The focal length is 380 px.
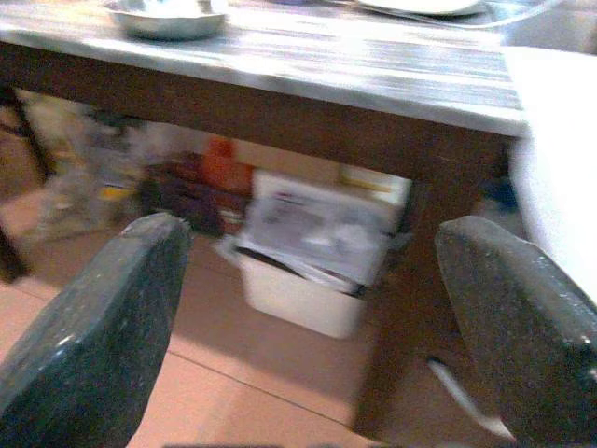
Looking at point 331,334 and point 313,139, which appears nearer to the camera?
point 313,139

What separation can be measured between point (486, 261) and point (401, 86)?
1.020 ft

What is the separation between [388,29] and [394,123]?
302mm

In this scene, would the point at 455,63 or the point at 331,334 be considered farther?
the point at 331,334

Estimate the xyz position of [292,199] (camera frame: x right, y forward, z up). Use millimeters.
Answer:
(-17, 978, 52)

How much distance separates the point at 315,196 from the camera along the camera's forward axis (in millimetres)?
995

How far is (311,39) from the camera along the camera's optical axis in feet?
1.612

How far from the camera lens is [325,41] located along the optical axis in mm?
486

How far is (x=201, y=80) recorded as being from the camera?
407 mm

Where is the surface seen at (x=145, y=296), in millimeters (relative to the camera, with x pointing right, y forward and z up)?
(-29, 71, -15)

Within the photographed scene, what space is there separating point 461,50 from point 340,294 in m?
0.526

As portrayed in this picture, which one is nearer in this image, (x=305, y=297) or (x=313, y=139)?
(x=313, y=139)

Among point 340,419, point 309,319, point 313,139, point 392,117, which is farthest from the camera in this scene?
point 309,319

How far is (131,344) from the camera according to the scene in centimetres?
6.6

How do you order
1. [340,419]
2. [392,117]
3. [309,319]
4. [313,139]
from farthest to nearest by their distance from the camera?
[309,319] > [340,419] > [313,139] > [392,117]

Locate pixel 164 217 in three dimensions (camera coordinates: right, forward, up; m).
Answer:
(-0.033, 0.092, 0.000)

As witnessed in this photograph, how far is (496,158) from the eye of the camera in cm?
33.4

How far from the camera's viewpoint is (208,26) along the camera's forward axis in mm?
447

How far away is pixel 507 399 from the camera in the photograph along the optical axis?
7.2cm

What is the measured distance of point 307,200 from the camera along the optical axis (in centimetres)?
97.5

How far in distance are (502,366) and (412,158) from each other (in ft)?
1.041

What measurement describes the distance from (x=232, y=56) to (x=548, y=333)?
0.406 meters

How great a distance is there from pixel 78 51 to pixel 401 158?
380 mm
